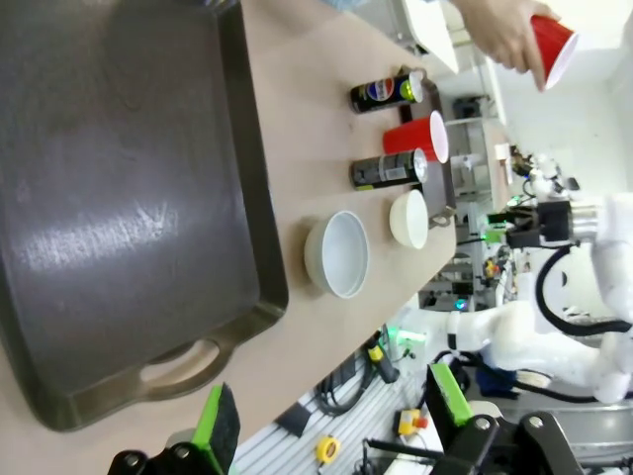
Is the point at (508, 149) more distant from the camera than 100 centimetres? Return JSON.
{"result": true}
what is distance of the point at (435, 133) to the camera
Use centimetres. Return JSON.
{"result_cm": 58.1}
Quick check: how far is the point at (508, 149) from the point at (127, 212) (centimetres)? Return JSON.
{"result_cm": 278.7}
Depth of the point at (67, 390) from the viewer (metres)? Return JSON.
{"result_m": 0.223}
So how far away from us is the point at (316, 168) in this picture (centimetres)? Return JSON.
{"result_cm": 48.8}
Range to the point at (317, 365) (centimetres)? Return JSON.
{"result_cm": 48.2}
